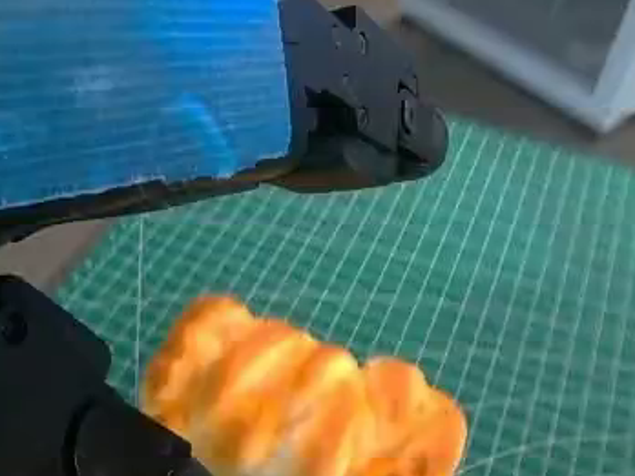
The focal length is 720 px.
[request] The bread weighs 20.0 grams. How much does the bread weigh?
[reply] The bread weighs 20.0 grams.
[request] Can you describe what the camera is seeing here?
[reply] A golden-brown, bread-like item with a bumpy top sits on a green mat marked with a grid of pale lines. Black gripper parts, one with a shiny blue covering, reach in from the left and top. Part of a pale-framed object is visible in the top right corner.
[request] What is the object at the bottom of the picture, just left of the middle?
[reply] It looks like a piece of golden-brown bread.
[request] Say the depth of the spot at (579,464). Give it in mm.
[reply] 261
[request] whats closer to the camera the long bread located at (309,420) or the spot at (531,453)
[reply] long bread located at (309,420)
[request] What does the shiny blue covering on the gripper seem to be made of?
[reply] Plastic film or tape
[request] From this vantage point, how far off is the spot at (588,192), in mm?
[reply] 368
